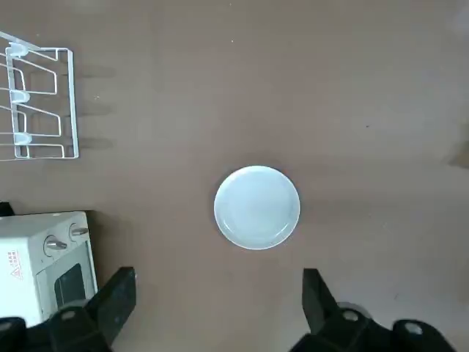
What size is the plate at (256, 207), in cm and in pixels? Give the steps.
Real size ~ 18.5 cm
Opposite edges: (214, 207), (300, 207)
Size in pixels = 300 - 214 = 86 px
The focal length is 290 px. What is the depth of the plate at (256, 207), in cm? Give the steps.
Distance = focal length * real size / size in pixels = 290 * 18.5 / 86 = 62.4 cm
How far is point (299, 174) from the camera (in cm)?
61.8
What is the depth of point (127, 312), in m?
0.129
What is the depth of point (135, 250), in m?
0.650
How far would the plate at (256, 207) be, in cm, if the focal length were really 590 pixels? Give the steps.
Distance = focal length * real size / size in pixels = 590 * 18.5 / 86 = 126.9 cm
